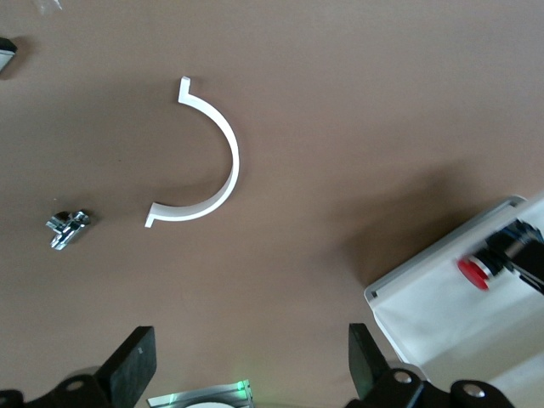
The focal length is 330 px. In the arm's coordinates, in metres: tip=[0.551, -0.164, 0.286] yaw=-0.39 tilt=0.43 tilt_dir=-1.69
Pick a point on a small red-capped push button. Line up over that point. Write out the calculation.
Small red-capped push button: pixel (473, 272)
Going straight down, the gripper lands at: (237, 151)
Gap right in the image ≈ 0.306 m
Gap up in the image ≈ -0.165 m
Image right, in the arm's axes = (cos(yaw), sin(yaw)) = (cos(-0.39), sin(-0.39)) = (0.925, -0.380)
Image up, in the arm's axes = (-sin(yaw), cos(yaw)) = (0.380, 0.925)
Move = gap right × image right + gap up × image up = 0.306 × (0.925, -0.380) + (-0.165) × (0.380, 0.925) = (0.220, -0.269) m
Target = tip + move = (0.551, -0.164) + (0.220, -0.269) = (0.771, -0.433) m
Distance to move = √(0.220² + (-0.269)²) = 0.348 m
Lined up before moving (within 0.02 m)? 0.348 ≥ 0.02, so no
